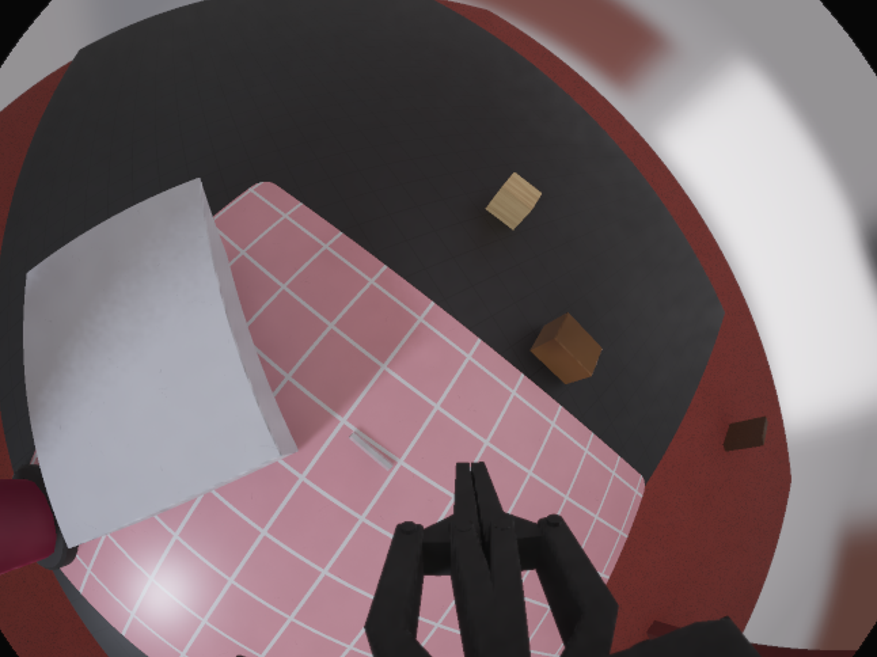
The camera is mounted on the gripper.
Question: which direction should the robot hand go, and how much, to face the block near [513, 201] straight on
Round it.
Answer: right 6 centimeters; up 18 centimeters

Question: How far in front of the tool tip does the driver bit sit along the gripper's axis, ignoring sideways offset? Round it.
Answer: 9 centimeters

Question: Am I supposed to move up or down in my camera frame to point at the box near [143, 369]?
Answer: up

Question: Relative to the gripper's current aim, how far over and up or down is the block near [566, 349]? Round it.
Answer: right 9 centimeters; up 4 centimeters

